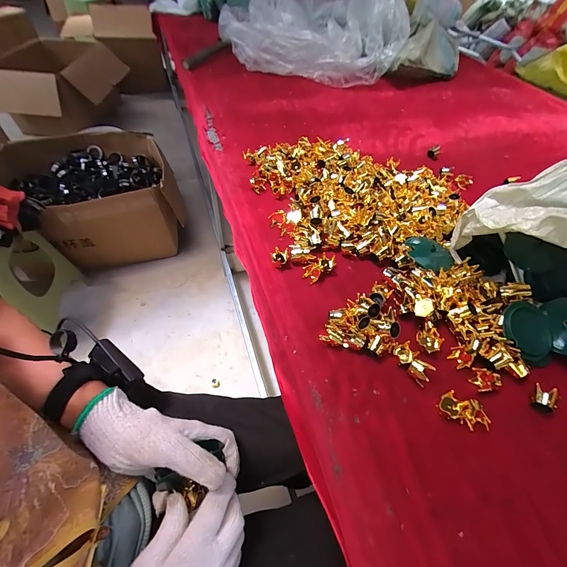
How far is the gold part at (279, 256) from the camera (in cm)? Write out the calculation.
Endpoints: (277, 246), (277, 266)
Physical span ≈ 3.2 cm
Span in pixels = 266 − 246 = 20 px
Focal length ≈ 290 px
Depth = focal length × physical span ÷ span in pixels = 290 × 3.2 ÷ 20 = 46.4 cm
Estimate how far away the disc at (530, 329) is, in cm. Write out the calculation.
Endpoints: (507, 307), (549, 360)
Physical span ≈ 8.9 cm
Span in pixels = √((549 − 507)² + (360 − 307)²) = 68 px
Depth = focal length × physical span ÷ span in pixels = 290 × 8.9 ÷ 68 = 38.0 cm
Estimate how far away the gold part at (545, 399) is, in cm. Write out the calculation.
Endpoints: (531, 396), (558, 403)
Physical span ≈ 3.3 cm
Span in pixels = √((558 − 531)² + (403 − 396)²) = 28 px
Depth = focal length × physical span ÷ span in pixels = 290 × 3.3 ÷ 28 = 34.2 cm
